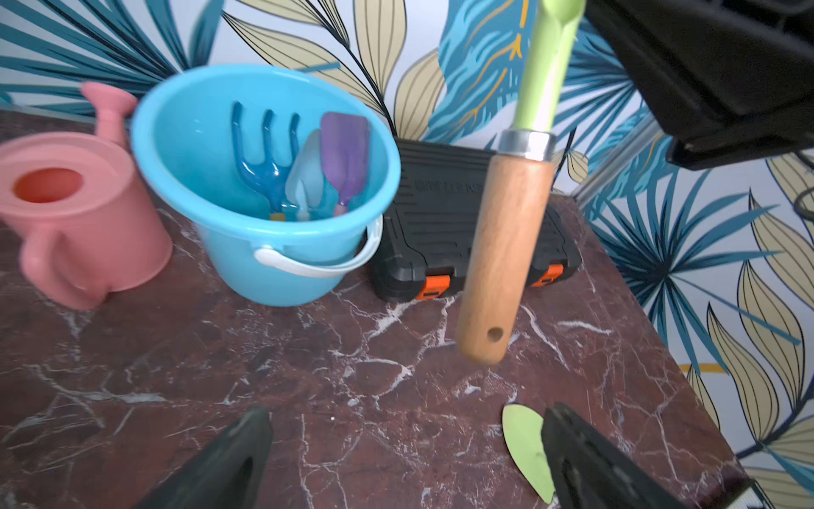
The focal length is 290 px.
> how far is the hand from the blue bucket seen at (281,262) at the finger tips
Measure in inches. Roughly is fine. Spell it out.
Six inches.
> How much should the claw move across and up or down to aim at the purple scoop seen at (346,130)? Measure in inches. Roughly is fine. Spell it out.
Three inches to the left, two inches up.
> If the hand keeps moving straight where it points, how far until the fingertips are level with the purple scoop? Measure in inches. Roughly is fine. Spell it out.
Twelve inches.
